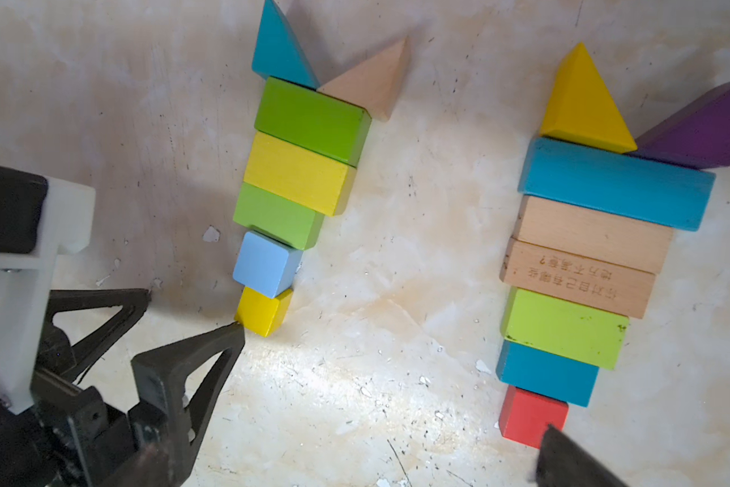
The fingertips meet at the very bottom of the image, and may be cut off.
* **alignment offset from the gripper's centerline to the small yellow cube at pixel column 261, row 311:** Left: 6.0 cm, down: 5.5 cm
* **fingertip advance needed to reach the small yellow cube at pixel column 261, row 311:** 13.3 cm
